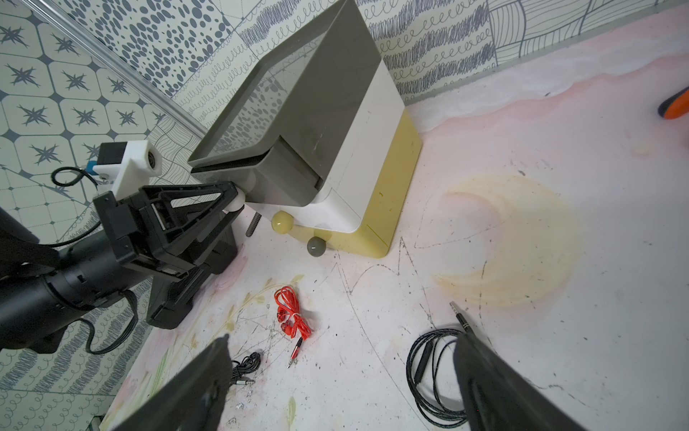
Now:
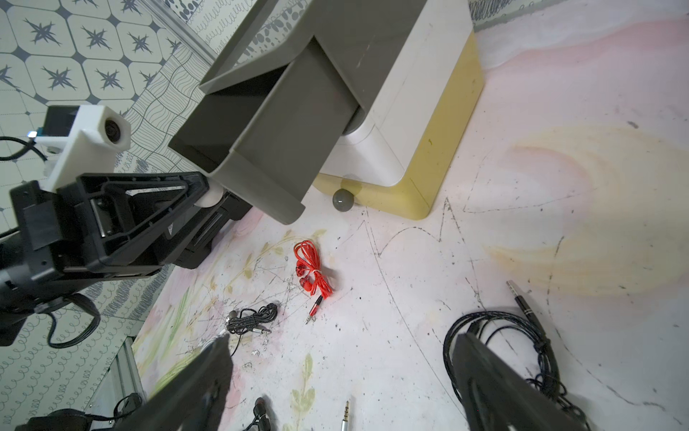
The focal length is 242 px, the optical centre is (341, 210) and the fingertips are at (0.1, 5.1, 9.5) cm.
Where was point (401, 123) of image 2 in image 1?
[354, 184]
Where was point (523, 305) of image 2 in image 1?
[462, 320]
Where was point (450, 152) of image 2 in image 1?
[401, 199]
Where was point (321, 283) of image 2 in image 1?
[300, 325]
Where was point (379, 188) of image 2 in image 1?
[344, 234]
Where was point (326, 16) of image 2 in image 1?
[289, 119]
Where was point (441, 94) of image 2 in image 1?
[385, 158]
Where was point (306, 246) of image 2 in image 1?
[286, 292]
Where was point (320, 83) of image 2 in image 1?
[288, 165]
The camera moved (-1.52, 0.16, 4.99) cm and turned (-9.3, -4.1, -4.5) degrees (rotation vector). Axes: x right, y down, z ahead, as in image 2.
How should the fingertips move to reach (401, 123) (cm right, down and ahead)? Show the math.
Match in image 1: (354, 184)
Lens distortion: small
Without the rotation = (354, 184) rotated by (9.3, 4.1, 4.5) degrees = (376, 145)
Shift in x = 376 − 401 = -25 px
Pixels from centre = 376 − 341 = 35 px
Depth = (focal length × move right − pixels from centre × move ahead) ÷ shift = (242 × (-1.52) − 35 × 4.99) ÷ (-25) = (-367.84 − 174.65) ÷ (-25) = -542.49 ÷ (-25) = 21.7 cm
Right of the camera ≈ 5.4 cm
Down from the camera ≈ -7.3 cm
Offset = (right, down, depth) − fingertips = (5.4, -7.3, 21.7) − (0.1, 5.1, 9.5) = (5.3, -12.4, 12.2) cm
Would the fingertips close on that exact spot? no
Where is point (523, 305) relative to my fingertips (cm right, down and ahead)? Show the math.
Match in image 1: (462, 320)
Lens distortion: small
Without the rotation = (462, 320) rotated by (9.3, 4.1, 4.5) degrees = (469, 288)
Shift in x = 469 − 523 = -54 px
Pixels from centre = 469 − 341 = 128 px
Depth = (focal length × move right − pixels from centre × move ahead) ÷ shift = (242 × (-1.52) − 128 × 4.99) ÷ (-54) = (-367.84 − 638.72) ÷ (-54) = -1006.56 ÷ (-54) = 18.6 cm
Right of the camera ≈ 14.1 cm
Down from the camera ≈ 6.8 cm
Offset = (right, down, depth) − fingertips = (14.1, 6.8, 18.6) − (0.1, 5.1, 9.5) = (14.0, 1.7, 9.1) cm
Would the fingertips close on that exact spot? no
